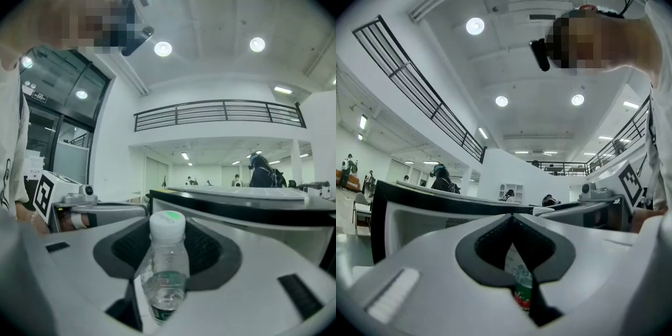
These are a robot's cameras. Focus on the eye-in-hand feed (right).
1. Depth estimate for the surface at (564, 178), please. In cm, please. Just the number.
382.4
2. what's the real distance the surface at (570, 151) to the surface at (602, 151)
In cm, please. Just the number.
314.8
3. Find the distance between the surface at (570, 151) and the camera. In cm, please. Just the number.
704.7
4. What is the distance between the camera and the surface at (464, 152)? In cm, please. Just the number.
368.2
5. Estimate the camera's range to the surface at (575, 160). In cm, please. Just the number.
759.4
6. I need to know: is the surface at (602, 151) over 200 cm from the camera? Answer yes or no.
yes
